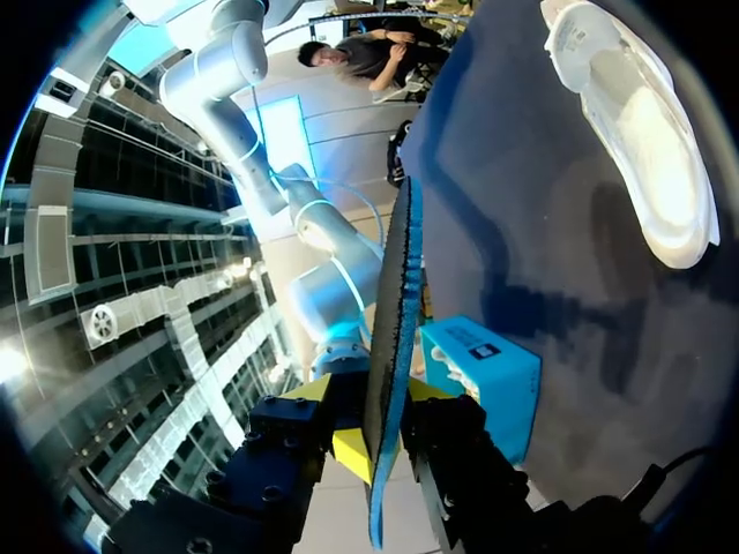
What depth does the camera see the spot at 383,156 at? The depth is 1999 mm.
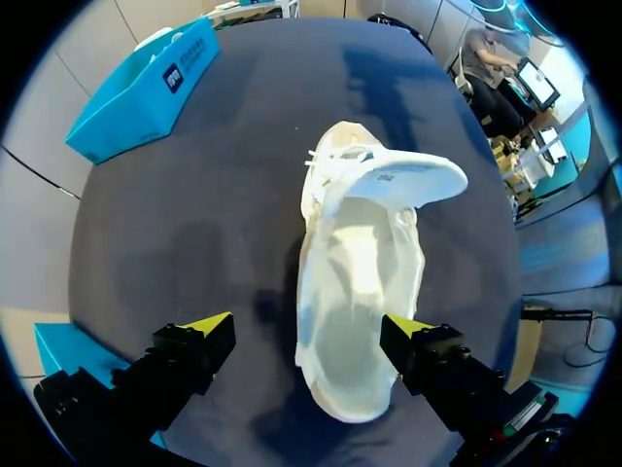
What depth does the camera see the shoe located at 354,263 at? The depth is 202 mm.
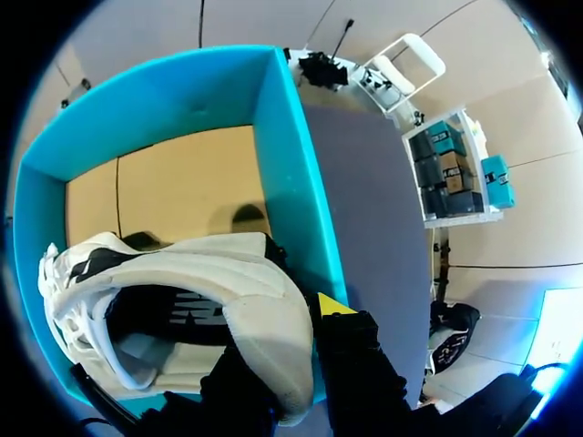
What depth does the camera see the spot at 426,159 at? The depth is 1203 mm.
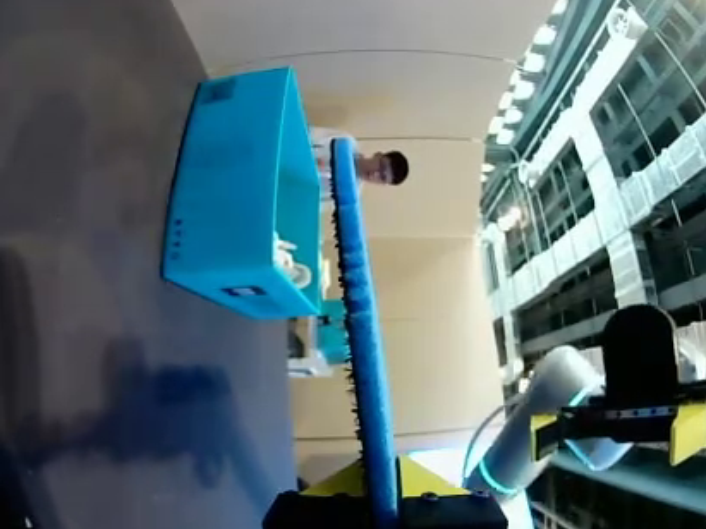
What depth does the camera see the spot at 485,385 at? The depth is 2285 mm.
